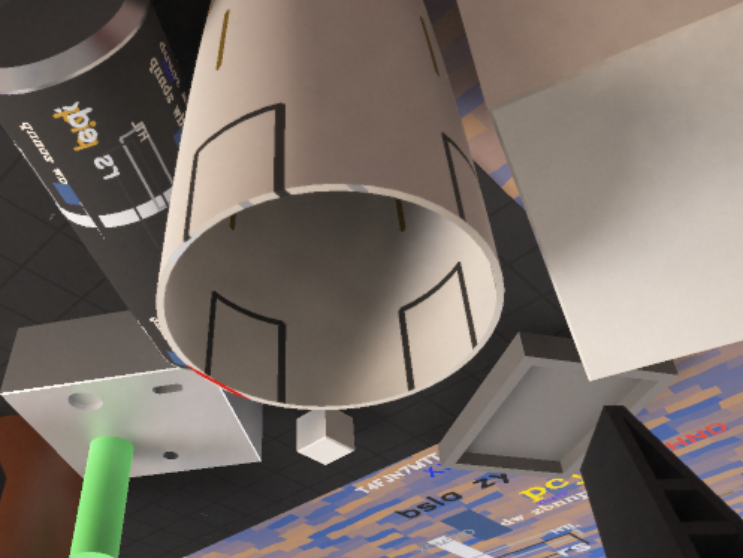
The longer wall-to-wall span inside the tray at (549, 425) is 9.7 cm.
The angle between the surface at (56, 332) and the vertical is 0°.
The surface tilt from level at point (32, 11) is 90°.
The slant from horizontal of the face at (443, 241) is 89°.
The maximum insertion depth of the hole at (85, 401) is 0.3 cm.
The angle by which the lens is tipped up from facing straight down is 48°.
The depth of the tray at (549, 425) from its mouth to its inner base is 0.8 cm.
